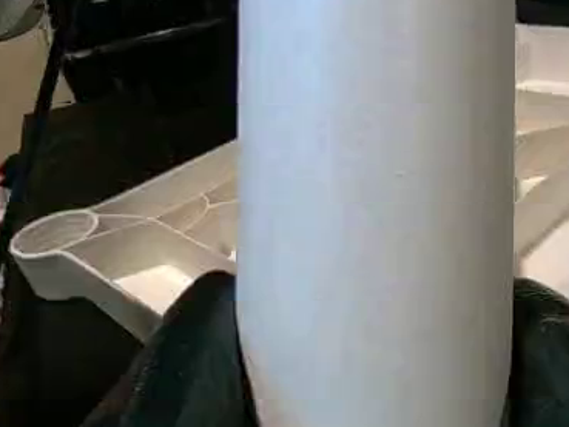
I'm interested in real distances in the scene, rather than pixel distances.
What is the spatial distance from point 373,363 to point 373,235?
0.055ft

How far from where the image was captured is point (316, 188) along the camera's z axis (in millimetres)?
80

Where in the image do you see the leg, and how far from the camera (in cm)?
(380, 190), 7.8 cm

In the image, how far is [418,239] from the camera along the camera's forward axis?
0.08m

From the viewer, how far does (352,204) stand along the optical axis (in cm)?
7.8

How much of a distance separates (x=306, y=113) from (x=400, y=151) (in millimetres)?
13

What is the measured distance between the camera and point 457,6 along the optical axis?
0.267ft

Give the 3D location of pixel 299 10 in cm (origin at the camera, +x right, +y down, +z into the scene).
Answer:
(0.2, -2.7, 8.2)

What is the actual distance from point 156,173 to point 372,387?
0.53 m

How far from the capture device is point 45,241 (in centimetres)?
38.9

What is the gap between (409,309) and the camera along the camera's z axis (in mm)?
76

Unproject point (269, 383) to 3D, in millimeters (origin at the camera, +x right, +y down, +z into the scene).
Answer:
(-2, 24, 84)

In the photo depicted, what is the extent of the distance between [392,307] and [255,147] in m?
0.03

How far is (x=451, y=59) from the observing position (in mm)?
81

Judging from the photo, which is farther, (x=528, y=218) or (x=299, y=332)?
(x=528, y=218)

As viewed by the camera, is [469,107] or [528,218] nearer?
[469,107]

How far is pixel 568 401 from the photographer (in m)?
0.07
